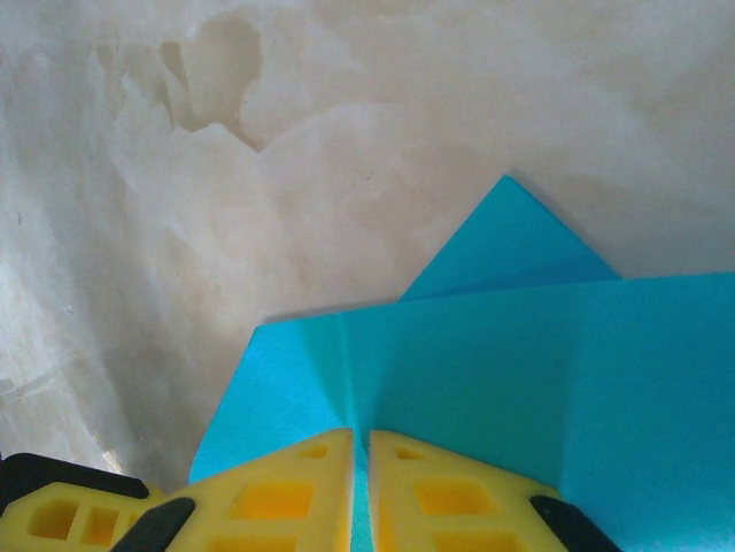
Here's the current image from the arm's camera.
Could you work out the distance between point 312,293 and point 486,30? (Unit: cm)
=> about 5.9 cm
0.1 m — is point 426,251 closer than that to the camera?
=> yes
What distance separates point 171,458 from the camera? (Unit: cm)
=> about 15.1 cm
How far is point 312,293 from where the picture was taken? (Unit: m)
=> about 0.098 m
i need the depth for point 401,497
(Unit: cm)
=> about 6.5 cm
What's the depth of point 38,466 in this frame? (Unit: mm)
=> about 127 mm
